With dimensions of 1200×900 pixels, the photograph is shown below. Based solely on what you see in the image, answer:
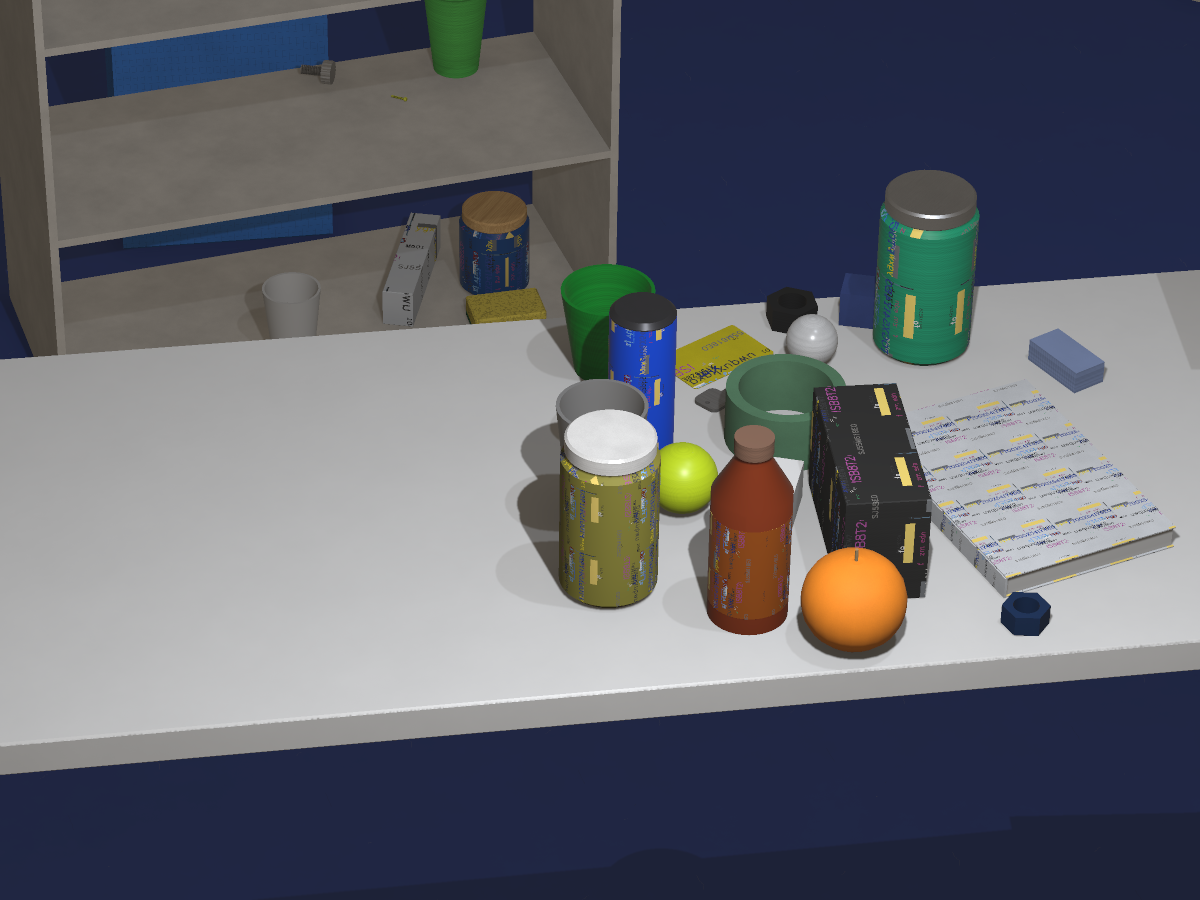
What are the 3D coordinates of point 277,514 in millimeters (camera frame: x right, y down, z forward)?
(-251, 50, 3289)

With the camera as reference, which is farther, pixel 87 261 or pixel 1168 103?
pixel 1168 103

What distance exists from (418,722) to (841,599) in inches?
12.77

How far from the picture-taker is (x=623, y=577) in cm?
317.4

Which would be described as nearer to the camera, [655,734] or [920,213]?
[920,213]

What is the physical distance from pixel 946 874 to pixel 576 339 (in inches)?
44.03

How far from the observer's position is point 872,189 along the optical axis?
5.419 m

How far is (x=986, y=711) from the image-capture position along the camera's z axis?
4.552 meters

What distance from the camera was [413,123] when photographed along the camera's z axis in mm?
5032

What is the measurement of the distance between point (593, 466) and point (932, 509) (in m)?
0.314

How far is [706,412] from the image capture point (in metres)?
3.410

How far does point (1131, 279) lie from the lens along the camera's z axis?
358.1 cm

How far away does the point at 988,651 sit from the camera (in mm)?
3160

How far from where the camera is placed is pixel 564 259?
5256mm

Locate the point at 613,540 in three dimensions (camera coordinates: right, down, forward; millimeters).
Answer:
(10, 68, 3153)

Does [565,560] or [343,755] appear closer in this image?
[565,560]

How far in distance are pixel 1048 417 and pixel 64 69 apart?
2549 millimetres
